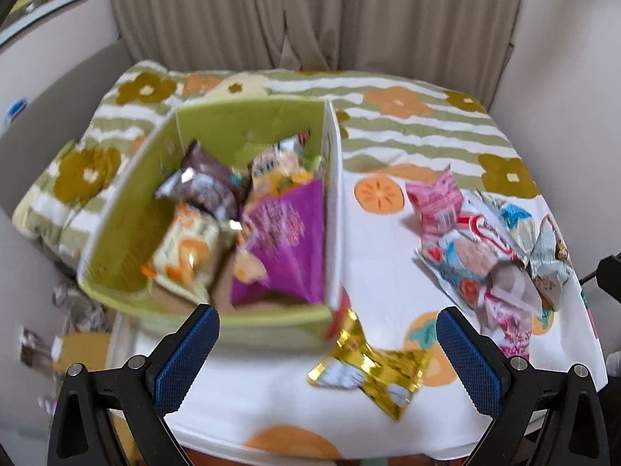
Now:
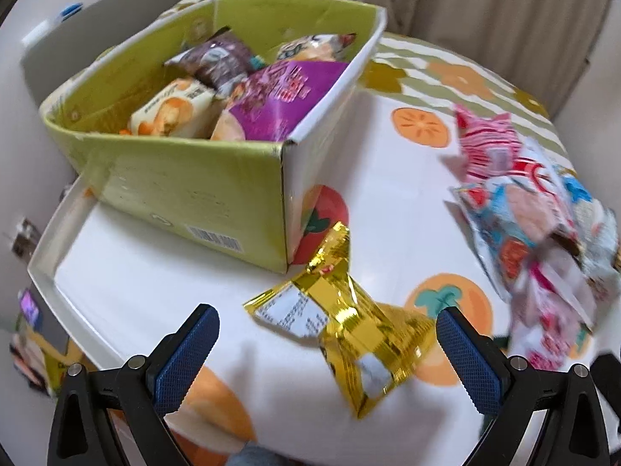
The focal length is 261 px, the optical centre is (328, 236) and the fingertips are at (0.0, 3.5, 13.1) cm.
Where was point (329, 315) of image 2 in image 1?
[362, 370]
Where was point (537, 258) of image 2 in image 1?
[489, 282]
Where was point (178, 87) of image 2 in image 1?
[185, 225]
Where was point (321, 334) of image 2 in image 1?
[361, 381]
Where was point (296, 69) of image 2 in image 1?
[288, 208]
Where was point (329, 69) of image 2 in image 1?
[309, 195]
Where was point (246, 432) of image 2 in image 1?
[334, 455]
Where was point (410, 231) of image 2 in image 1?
[393, 292]
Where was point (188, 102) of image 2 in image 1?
[202, 241]
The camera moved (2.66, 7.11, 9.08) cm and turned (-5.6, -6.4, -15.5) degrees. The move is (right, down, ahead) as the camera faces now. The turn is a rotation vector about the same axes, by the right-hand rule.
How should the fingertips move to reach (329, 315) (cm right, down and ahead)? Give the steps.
Match in image 1: (362, 370)
Lens distortion: too large to triangulate
Depth by eye ≈ 15.5 cm
Right of the camera ≈ 0.0 cm
Down from the camera ≈ 4.9 cm
Offset = (right, down, depth) - fingertips = (0.0, 4.9, 15.5) - (0.0, 3.5, 13.1) = (0.0, 1.4, 2.4) cm
Would closing now pinch that exact spot? no
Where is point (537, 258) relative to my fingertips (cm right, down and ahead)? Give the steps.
Match in image 1: (489, 282)
Lens distortion: too large to triangulate
Depth by eye ≈ 16.4 cm
Right of the camera ≈ 17.3 cm
Down from the camera ≈ 1.8 cm
Offset = (right, down, depth) - fingertips = (17.3, 1.8, 16.4) - (0.0, 3.5, 13.1) = (17.3, -1.7, 3.3) cm
Would closing now pinch that exact spot? no
